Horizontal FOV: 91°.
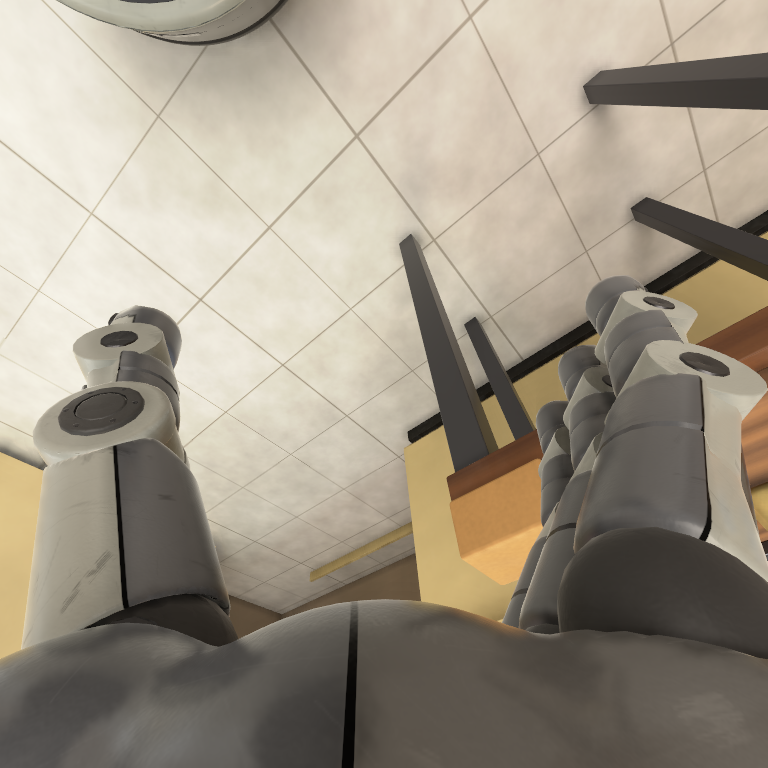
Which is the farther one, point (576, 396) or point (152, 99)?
point (152, 99)

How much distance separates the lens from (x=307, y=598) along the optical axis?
93.49 inches

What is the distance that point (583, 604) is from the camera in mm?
46

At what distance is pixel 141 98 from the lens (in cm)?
83.4

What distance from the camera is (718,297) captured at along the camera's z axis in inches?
38.13

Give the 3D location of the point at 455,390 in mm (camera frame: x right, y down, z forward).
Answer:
(95, 9, 497)

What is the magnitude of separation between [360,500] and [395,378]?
2.405 ft

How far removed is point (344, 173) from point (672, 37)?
77.0cm

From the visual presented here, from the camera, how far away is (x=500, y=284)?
1.141 meters

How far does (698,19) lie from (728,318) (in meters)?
0.652

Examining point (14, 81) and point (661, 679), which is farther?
point (14, 81)

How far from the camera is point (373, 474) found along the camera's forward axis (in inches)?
65.39

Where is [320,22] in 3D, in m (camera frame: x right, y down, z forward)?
(-0.131, -0.747, 0.772)

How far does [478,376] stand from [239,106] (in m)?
1.033

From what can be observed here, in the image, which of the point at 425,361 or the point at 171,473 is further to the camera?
the point at 425,361

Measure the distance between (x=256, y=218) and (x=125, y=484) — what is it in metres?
1.068

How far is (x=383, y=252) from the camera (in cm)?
106.6

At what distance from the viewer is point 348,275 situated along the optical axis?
110.2 centimetres

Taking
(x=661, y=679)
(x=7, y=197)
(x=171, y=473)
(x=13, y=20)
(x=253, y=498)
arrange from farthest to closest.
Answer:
(x=253, y=498)
(x=7, y=197)
(x=13, y=20)
(x=171, y=473)
(x=661, y=679)

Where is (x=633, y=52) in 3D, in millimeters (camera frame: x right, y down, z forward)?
(550, -731, 824)

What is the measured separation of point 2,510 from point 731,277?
239.7cm

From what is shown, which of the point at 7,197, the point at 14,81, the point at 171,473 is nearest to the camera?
the point at 171,473

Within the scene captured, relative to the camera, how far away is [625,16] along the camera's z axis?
0.788 meters
